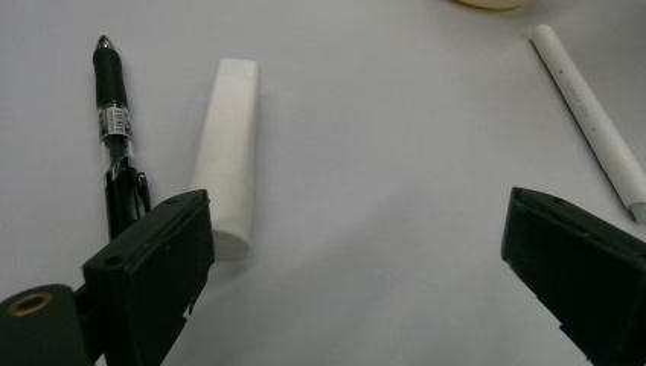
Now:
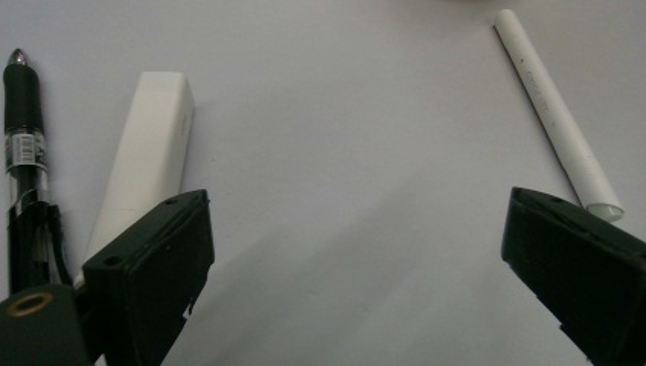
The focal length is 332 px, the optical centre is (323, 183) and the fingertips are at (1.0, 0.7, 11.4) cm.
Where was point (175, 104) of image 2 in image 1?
[250, 89]
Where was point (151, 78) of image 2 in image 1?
[229, 64]
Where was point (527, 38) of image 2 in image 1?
[566, 52]
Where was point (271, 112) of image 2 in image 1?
[330, 105]
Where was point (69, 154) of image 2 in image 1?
[151, 130]
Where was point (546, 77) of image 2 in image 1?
[585, 87]
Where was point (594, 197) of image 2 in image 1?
[635, 197]
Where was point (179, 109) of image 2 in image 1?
[253, 94]
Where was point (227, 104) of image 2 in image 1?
[290, 95]
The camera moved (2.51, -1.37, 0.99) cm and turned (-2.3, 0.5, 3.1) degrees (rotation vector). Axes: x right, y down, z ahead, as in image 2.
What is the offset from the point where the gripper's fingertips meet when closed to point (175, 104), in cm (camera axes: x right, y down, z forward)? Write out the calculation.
In image 1: (250, 89)
Lens distortion: small
Corrected for the turn = (250, 89) rotated by (2.3, -0.5, -3.1) degrees = (241, 78)
Shift in x = 241 - 175 = 66 px
Pixels from centre = 241 - 323 = -82 px
Depth = (focal length · move right - pixels from centre · move ahead) / shift = (332 · 2.51 - (-82) · 0.99) / 66 = (833.32 - (-81.18)) / 66 = 914.5 / 66 = 13.9 cm
Right of the camera = (x - centre x) · depth / focal length = (175 - 323) · 13.9 / 332 = -6.2 cm
Down from the camera = (y - centre y) · depth / focal length = (104 - 183) · 13.9 / 332 = -3.3 cm
From the fingertips = (right, down, depth) - fingertips = (-6.2, -3.3, 13.9) - (1.0, 0.7, 11.4) = (-7.2, -4.0, 2.5) cm
Would closing now pinch that exact spot? no
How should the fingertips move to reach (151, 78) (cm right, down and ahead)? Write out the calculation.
In image 1: (229, 64)
Lens distortion: small
Corrected for the turn = (229, 64) rotated by (2.3, -0.5, -3.1) degrees = (218, 54)
Shift in x = 218 - 151 = 67 px
Pixels from centre = 218 - 323 = -105 px
Depth = (focal length · move right - pixels from centre · move ahead) / shift = (332 · 2.51 - (-105) · 0.99) / 67 = (833.32 - (-103.95)) / 67 = 937.27 / 67 = 14.0 cm
Right of the camera = (x - centre x) · depth / focal length = (151 - 323) · 14.0 / 332 = -7.3 cm
Down from the camera = (y - centre y) · depth / focal length = (78 - 183) · 14.0 / 332 = -4.4 cm
From the fingertips = (right, down, depth) - fingertips = (-7.3, -4.4, 14.0) - (1.0, 0.7, 11.4) = (-8.3, -5.1, 2.6) cm
Would closing now pinch that exact spot? no
